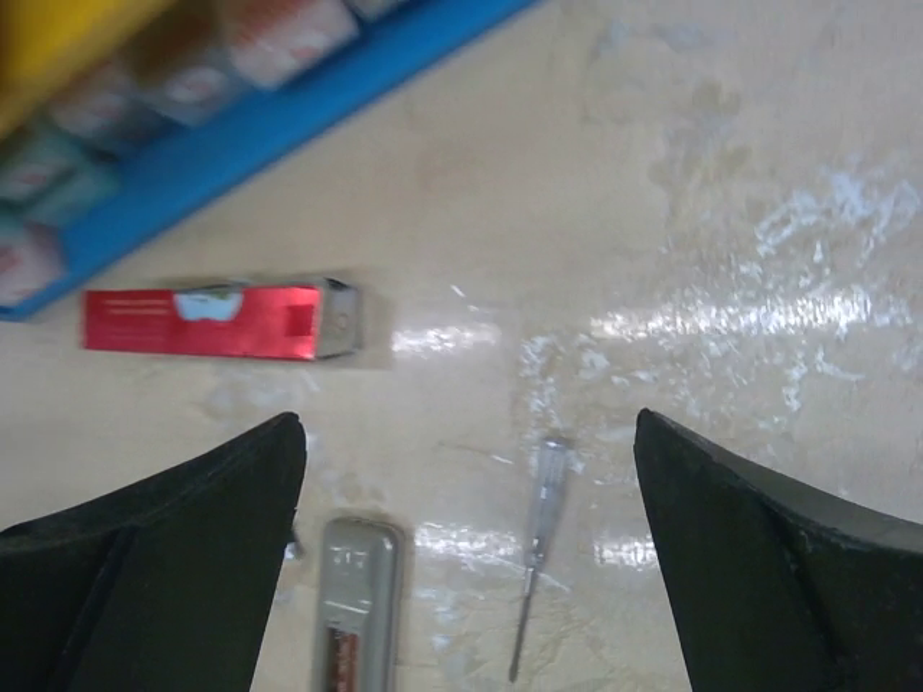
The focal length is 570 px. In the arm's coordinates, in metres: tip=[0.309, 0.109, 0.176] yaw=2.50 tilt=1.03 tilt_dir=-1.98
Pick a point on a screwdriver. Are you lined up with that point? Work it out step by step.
Screwdriver: pixel (555, 447)
Spot straight below the gripper: (584, 420)
Gap right in the image ~ -0.016 m
Gap up in the image ~ -0.015 m
Image right, in the arm's axes = (cos(yaw), sin(yaw)) = (cos(2.50), sin(2.50)) = (-0.801, 0.598)
Image up, in the arm's axes = (-sin(yaw), cos(yaw)) = (-0.598, -0.801)
Move = gap right * image right + gap up * image up = -0.016 * (-0.801, 0.598) + (-0.015) * (-0.598, -0.801) = (0.022, 0.002) m
New position = tip + move = (0.309, 0.109) + (0.022, 0.002) = (0.331, 0.111) m
Distance to move = sqrt(0.022**2 + 0.002**2) = 0.022 m
Lined up (within 0.02 m)? 0.022 >= 0.02, so no
